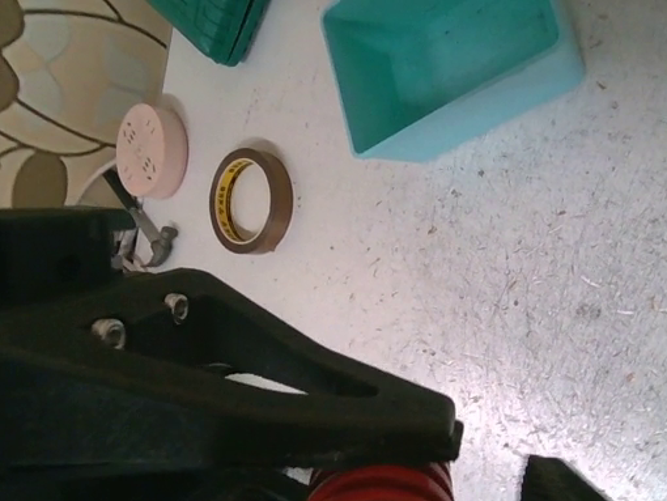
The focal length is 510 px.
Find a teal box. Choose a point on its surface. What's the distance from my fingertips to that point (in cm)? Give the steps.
Where the fingertips would meet: at (383, 487), depth ~ 9.6 cm
Teal box: at (432, 72), depth ~ 37.2 cm
Forward = object depth - fingertip depth = 37.2 - 9.6 = 27.6 cm
Right of the fingertips ~ 3.9 cm
Down from the fingertips ~ -20.9 cm
Total distance = sqrt(forward**2 + right**2 + down**2) = sqrt(27.6**2 + 3.9**2 + (-20.9)**2) = 34.8 cm
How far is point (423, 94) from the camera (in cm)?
37.7
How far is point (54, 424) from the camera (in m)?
0.083
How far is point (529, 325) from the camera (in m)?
0.345
